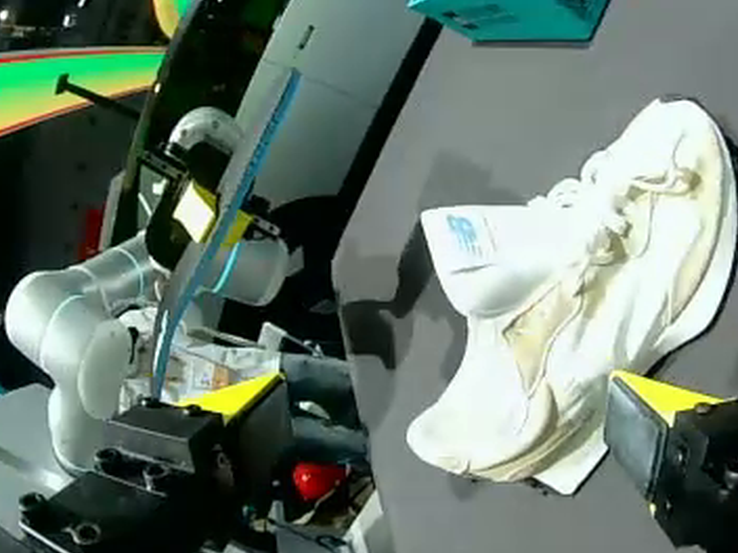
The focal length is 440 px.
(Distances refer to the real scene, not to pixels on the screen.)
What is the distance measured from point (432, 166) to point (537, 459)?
55.7 centimetres

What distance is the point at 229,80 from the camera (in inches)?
93.84

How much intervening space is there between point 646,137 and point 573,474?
0.229 meters

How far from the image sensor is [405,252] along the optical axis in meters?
0.715

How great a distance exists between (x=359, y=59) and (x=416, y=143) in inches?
72.61

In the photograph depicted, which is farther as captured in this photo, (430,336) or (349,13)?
(349,13)

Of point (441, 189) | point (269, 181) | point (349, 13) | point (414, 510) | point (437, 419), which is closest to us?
point (437, 419)

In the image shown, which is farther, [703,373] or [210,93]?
[210,93]

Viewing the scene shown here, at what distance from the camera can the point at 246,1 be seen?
2167 millimetres

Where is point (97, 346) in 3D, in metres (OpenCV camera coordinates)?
(-0.359, 0.100, 0.501)

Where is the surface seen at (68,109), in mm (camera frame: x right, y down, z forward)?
(-4412, -2133, 4947)

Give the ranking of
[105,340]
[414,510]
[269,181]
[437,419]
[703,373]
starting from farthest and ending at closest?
[269,181], [105,340], [414,510], [437,419], [703,373]

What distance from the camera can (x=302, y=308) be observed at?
2.992 m

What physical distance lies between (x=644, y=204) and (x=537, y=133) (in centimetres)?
26.7

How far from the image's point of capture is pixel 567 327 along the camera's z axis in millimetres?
216

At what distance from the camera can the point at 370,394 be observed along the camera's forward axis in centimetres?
68.2

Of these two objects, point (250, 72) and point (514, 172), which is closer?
point (514, 172)

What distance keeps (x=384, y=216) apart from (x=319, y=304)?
2100 mm

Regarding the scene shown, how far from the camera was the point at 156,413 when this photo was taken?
81 mm

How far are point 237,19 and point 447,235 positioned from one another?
8.555 feet

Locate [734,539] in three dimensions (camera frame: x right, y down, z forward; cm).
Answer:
(5.5, 4.6, 4.3)

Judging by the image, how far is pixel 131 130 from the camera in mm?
5311

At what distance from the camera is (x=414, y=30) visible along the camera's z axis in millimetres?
2330
